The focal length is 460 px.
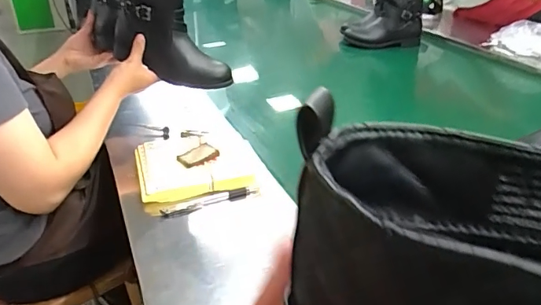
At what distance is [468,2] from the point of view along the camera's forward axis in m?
1.625

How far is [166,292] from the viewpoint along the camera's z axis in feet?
1.771

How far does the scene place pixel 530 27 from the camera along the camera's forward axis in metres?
1.399

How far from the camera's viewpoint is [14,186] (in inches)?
25.71

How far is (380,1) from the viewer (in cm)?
154.9

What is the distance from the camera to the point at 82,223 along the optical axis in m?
0.812

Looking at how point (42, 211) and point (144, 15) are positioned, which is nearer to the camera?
point (42, 211)

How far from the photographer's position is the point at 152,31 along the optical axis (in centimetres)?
84.7

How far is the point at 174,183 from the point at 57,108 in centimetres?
25.8

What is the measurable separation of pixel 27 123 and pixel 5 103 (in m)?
0.062

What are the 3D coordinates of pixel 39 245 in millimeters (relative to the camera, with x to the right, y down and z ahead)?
(-380, 154, 754)

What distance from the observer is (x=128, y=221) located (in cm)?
68.4

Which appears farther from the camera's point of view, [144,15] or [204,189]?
[144,15]

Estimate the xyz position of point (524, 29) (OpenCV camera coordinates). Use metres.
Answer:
(0.778, -0.378, 1.403)

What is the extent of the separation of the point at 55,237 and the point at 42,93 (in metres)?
0.241

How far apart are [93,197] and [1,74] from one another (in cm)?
30.3

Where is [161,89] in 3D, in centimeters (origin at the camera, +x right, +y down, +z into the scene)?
(-20.9, -12.2, 87.9)

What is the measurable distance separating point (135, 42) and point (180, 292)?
0.501m

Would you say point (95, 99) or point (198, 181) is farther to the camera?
point (95, 99)

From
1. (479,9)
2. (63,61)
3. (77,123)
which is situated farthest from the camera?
(479,9)

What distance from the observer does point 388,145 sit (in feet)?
0.484

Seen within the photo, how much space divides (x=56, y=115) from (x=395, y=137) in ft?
2.447

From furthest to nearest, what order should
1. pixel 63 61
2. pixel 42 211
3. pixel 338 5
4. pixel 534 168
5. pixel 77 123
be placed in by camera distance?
pixel 338 5, pixel 63 61, pixel 77 123, pixel 42 211, pixel 534 168
